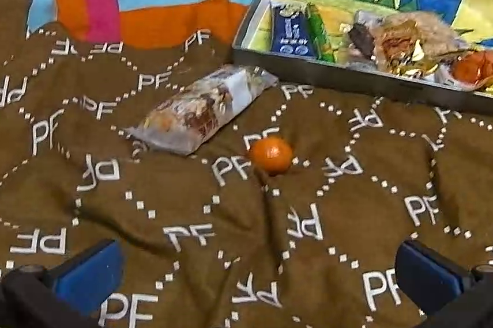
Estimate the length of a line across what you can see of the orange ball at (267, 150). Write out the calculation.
True span ≈ 3.2 cm
Opposite edges: (255, 141), (289, 166)
Span in pixels = √((289 - 255)² + (166 - 141)²) = 42 px
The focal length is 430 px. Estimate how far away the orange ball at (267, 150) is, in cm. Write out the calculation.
Depth = focal length · true span / span in pixels = 430 · 3.2 / 42 = 32.8 cm
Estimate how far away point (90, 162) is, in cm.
25.6
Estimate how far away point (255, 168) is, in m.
0.31
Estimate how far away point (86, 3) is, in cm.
46.9
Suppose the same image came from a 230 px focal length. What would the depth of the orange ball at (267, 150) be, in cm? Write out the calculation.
Depth = focal length · true span / span in pixels = 230 · 3.2 / 42 = 17.5 cm
